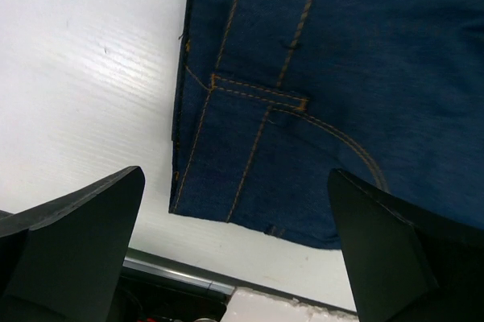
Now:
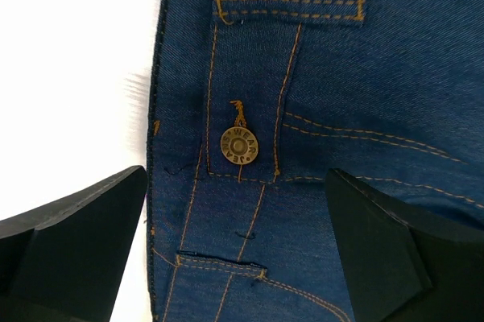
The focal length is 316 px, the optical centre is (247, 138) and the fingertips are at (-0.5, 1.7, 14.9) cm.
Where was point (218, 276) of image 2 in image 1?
[253, 111]
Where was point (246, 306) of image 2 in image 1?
[280, 156]
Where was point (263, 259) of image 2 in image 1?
[306, 82]
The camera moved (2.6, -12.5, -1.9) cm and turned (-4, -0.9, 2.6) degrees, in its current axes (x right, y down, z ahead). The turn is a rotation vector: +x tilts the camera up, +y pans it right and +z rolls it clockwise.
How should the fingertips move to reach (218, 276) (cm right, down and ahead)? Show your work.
In image 1: (253, 111)
Lens distortion: small
Without the rotation = (253, 111) rotated by (4, 0.9, -2.6) degrees = (256, 88)
Parallax in y = 88 - 276 = -188 px
Pixels from centre = 88 - 138 = -50 px
Depth = (focal length · move down - pixels from centre · move ahead) / parallax = (316 · (-12.5) - (-50) · (-1.9)) / (-188) = (-3950 - 95) / (-188) = -4045 / (-188) = 21.5 cm
Right of the camera = (x - centre x) · depth / focal length = (218 - 247) · 21.5 / 316 = -2.0 cm
Down from the camera = (y - centre y) · depth / focal length = (276 - 138) · 21.5 / 316 = 9.4 cm
From the fingertips = (right, down, depth) - fingertips = (-2.0, 9.4, 21.5) - (-0.5, 1.7, 14.9) = (-1.5, 7.7, 6.6) cm
Between the fingers? no
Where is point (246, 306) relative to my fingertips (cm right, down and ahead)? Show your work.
In image 1: (280, 156)
Lens distortion: small
Without the rotation = (280, 156) rotated by (4, 0.9, -2.6) degrees = (285, 132)
Parallax in y = 132 - 306 = -174 px
Pixels from centre = 132 - 138 = -6 px
Depth = (focal length · move down - pixels from centre · move ahead) / parallax = (316 · (-12.5) - (-6) · (-1.9)) / (-174) = (-3950 - 11.4) / (-174) = -3961.4 / (-174) = 22.8 cm
Right of the camera ≈ 0.0 cm
Down from the camera ≈ 12.3 cm
From the fingertips = (right, down, depth) - fingertips = (0.0, 12.3, 22.8) - (-0.5, 1.7, 14.9) = (0.5, 10.6, 7.9) cm
Between the fingers? no
